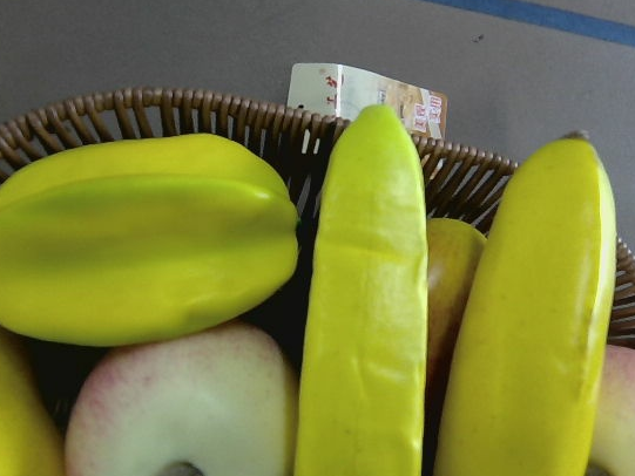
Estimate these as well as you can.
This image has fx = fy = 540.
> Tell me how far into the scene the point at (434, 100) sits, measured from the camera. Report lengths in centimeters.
24.6 cm
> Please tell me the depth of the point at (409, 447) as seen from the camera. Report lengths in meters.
0.125 m
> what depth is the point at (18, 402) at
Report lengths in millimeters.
156 mm
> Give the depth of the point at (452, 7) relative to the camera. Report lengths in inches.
9.9 in
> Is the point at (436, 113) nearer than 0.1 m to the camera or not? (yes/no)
no
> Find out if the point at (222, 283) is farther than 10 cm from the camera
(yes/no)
yes
